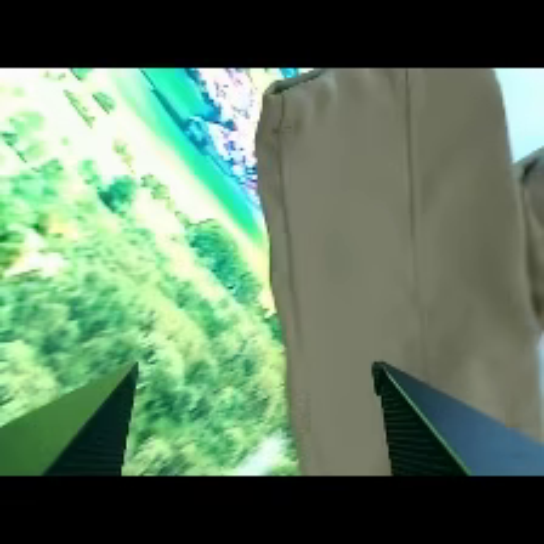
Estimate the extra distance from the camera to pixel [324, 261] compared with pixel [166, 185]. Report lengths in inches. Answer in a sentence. Measured from the camera, pixel [324, 261] sits behind pixel [166, 185] by 2.5 inches.
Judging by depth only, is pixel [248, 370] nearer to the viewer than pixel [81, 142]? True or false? False.
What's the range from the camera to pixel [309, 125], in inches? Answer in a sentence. The scene depth at pixel [309, 125] is 12.7 inches.
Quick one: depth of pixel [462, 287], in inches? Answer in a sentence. Along the camera's viewing axis, pixel [462, 287] is 16.3 inches out.
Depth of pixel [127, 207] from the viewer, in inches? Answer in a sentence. The distance from the camera to pixel [127, 207] is 10.7 inches.
